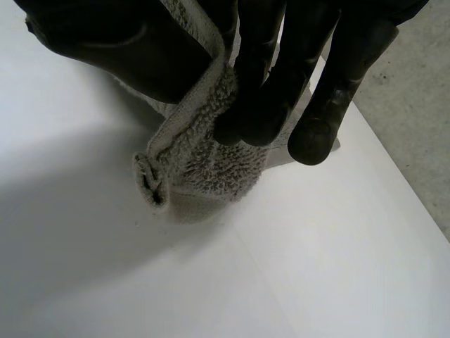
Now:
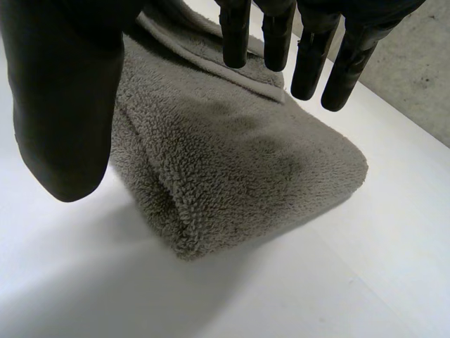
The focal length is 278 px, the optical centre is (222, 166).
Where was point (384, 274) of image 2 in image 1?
[259, 227]
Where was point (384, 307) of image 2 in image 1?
[245, 253]
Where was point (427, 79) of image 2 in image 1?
[384, 77]
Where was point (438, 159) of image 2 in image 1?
[368, 152]
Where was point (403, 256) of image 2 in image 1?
[288, 218]
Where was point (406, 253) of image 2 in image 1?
[292, 216]
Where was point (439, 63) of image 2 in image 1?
[399, 64]
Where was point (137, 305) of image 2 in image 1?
out of view
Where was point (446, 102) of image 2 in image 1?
[394, 103]
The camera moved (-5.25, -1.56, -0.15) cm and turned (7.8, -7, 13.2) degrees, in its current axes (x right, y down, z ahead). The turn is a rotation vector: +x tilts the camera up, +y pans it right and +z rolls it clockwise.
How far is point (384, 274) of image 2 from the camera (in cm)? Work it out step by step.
In image 1: (259, 227)
Lens distortion: small
Corrected for the turn = (259, 227) rotated by (-7.8, 7, -13.2) degrees = (315, 255)
Shift in x = 315 - 384 = -69 px
Pixels from centre = 315 - 222 = 93 px
Depth = (focal length * move right - pixels from centre * move ahead) / shift = (278 * (-5.25) - 93 * (-0.15)) / (-69) = (-1459.5 - (-13.95)) / (-69) = -1445.55 / (-69) = 20.9 cm
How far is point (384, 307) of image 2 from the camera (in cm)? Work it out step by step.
In image 1: (245, 253)
Lens distortion: small
Corrected for the turn = (245, 253) rotated by (-7.8, 7, -13.2) degrees = (307, 287)
Shift in x = 307 - 384 = -77 px
Pixels from centre = 307 - 222 = 85 px
Depth = (focal length * move right - pixels from centre * move ahead) / shift = (278 * (-5.25) - 85 * (-0.15)) / (-77) = (-1459.5 - (-12.75)) / (-77) = -1446.75 / (-77) = 18.8 cm
